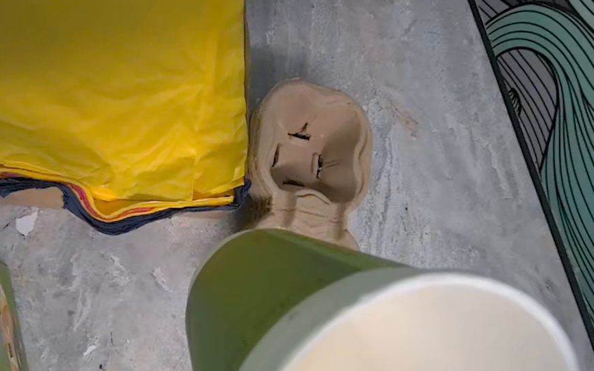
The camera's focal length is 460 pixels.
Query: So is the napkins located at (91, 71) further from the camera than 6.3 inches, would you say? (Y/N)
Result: Y
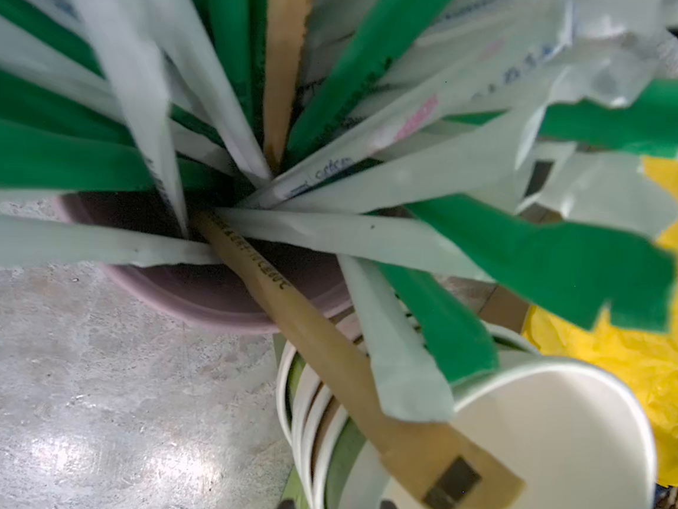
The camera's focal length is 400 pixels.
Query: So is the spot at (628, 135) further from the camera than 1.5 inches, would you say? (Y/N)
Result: Y
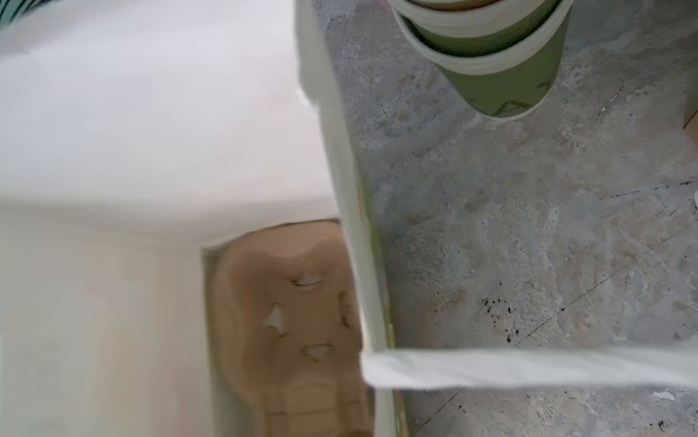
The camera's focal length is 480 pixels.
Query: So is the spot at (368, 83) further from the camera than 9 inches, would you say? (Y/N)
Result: Y
